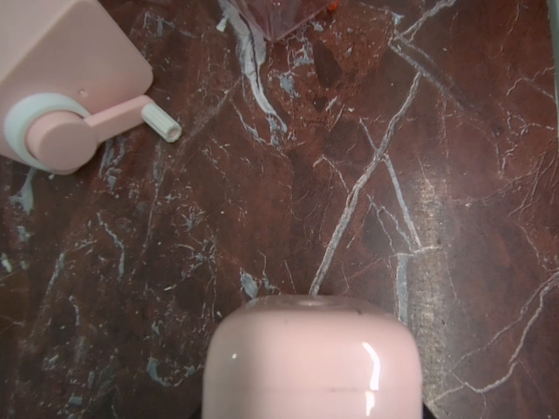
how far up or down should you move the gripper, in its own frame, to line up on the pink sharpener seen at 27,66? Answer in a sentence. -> The gripper should go 3.7 in up.
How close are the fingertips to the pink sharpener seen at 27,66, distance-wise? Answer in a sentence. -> I estimate 6.5 in.
